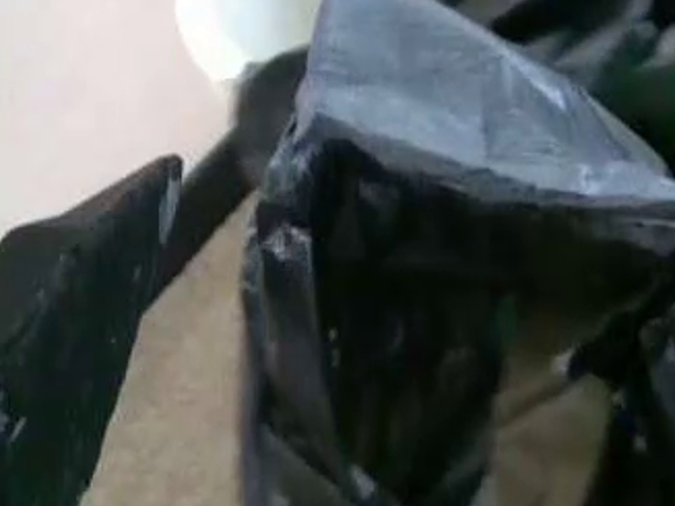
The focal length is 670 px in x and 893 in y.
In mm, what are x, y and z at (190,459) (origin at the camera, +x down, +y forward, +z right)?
(111, 501, -104)

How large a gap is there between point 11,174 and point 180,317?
6.43 inches

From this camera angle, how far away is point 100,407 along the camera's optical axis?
0.101 metres

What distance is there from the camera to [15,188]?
48.8cm

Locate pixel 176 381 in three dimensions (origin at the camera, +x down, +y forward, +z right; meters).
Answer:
(0.075, 0.546, -0.126)

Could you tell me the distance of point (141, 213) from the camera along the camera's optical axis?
0.369 ft

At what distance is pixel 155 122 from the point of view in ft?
1.814

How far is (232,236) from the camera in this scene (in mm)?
619

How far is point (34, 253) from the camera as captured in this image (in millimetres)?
94

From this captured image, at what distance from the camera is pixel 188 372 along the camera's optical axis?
0.547 m

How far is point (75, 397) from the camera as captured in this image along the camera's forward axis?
94mm

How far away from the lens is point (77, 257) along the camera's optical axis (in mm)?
94

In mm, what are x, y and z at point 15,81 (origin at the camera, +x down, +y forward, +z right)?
(-89, 469, -220)
